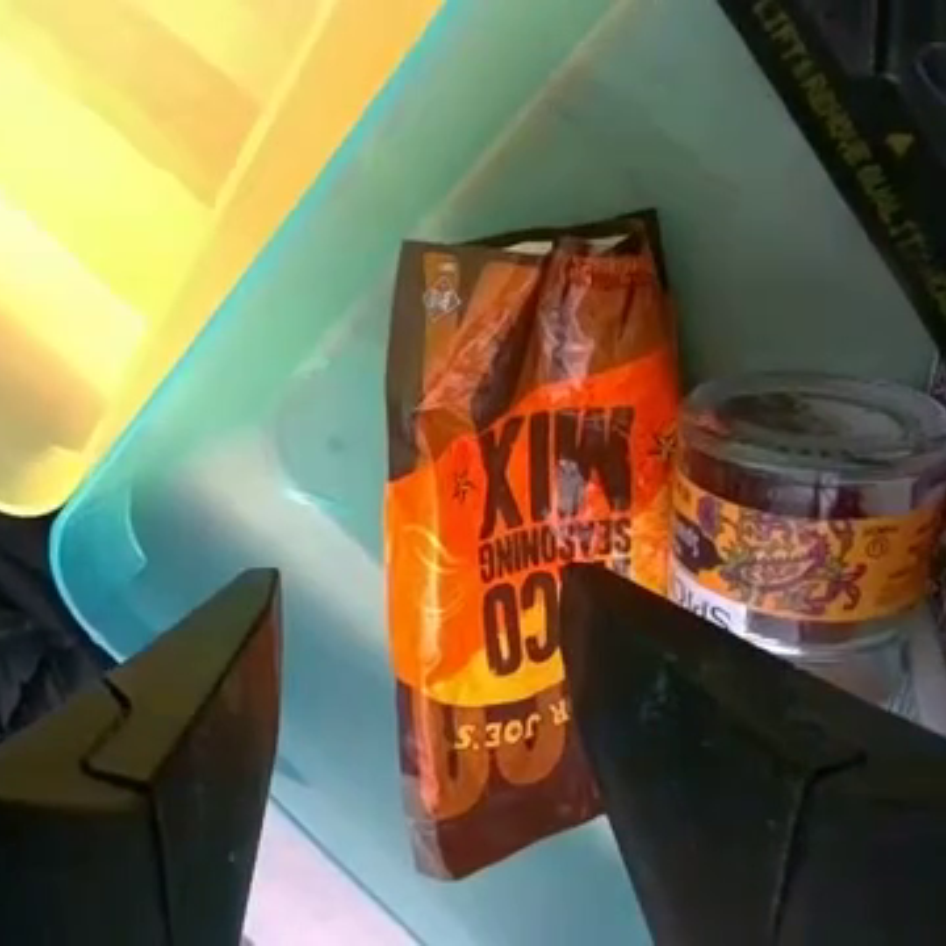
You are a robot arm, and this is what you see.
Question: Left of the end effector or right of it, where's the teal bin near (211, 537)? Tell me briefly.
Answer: I'd say left.

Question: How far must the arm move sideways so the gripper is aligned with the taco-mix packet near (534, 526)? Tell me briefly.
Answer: Around 18 mm to the right.

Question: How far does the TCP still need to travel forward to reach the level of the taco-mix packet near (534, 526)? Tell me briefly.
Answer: Close to 33 mm.

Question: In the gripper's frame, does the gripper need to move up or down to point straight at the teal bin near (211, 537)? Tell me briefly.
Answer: The gripper should go down.

